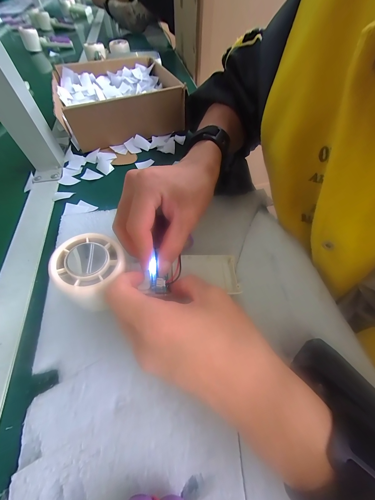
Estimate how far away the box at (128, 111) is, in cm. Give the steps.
Edge pixels: (53, 104), (184, 104)
Real span ~ 26.3 cm
Span in pixels = 184 - 53 = 131 px
Focal length ~ 190 px
Distance = focal length * real span / span in pixels = 190 * 26.3 / 131 = 38.1 cm
